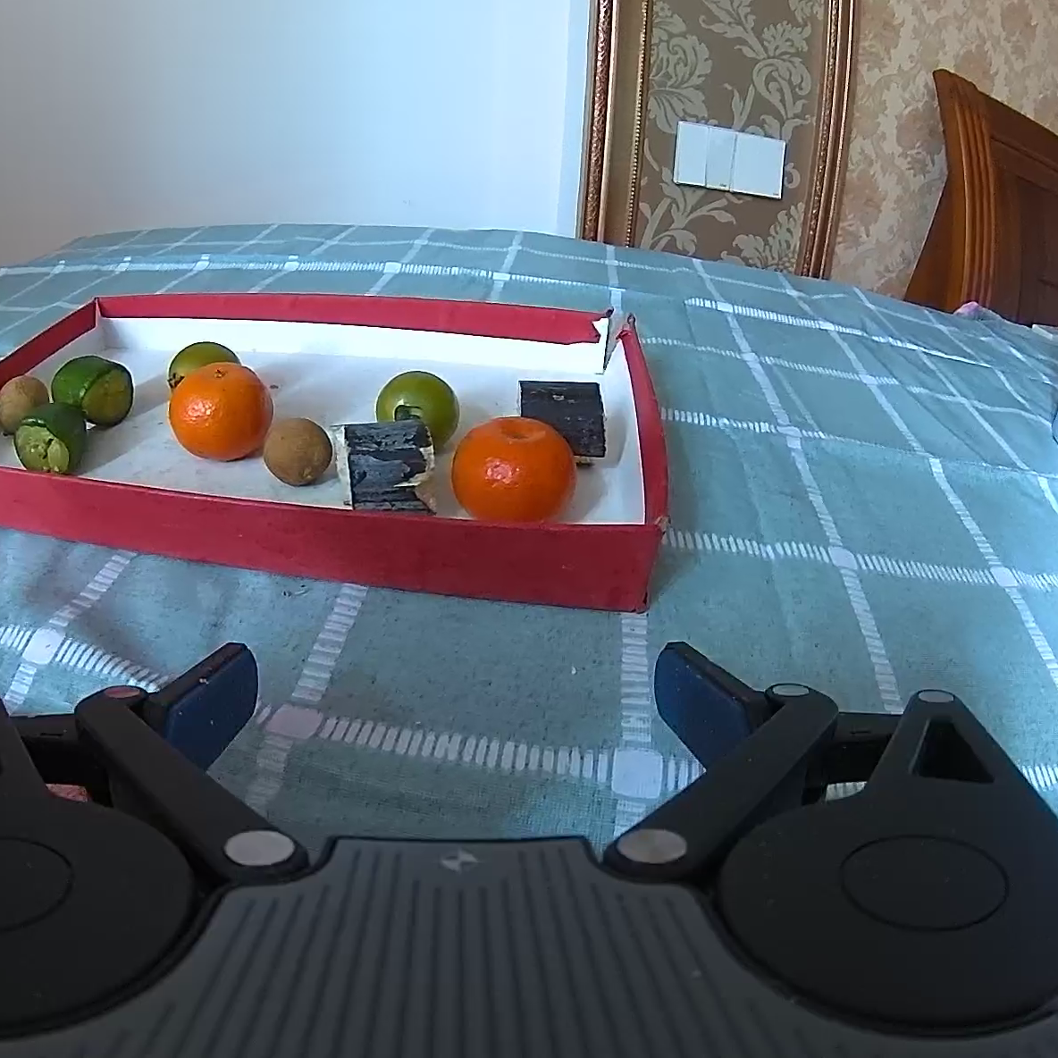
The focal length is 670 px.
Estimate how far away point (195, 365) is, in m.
0.282
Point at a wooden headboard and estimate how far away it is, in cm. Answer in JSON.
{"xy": [987, 229], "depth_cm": 75.8}
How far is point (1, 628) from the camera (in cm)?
18.2
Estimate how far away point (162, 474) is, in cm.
25.8
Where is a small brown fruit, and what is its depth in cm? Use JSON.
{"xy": [297, 455], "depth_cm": 24.6}
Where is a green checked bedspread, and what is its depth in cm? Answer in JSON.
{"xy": [883, 523], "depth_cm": 24.8}
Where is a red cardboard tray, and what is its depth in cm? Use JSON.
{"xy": [327, 354], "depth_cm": 35.6}
